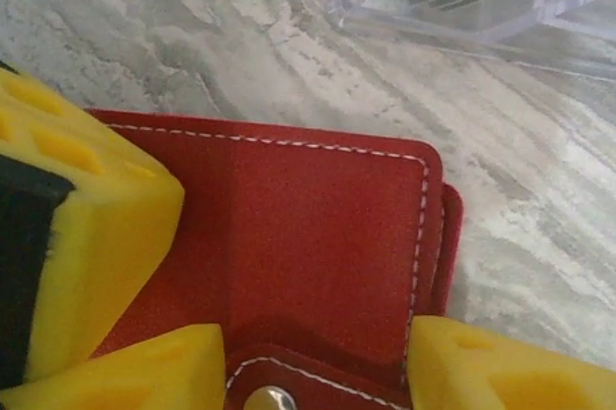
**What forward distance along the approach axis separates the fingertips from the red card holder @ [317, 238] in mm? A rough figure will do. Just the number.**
12

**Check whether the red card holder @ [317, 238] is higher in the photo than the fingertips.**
yes

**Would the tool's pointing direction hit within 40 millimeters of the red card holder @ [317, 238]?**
yes

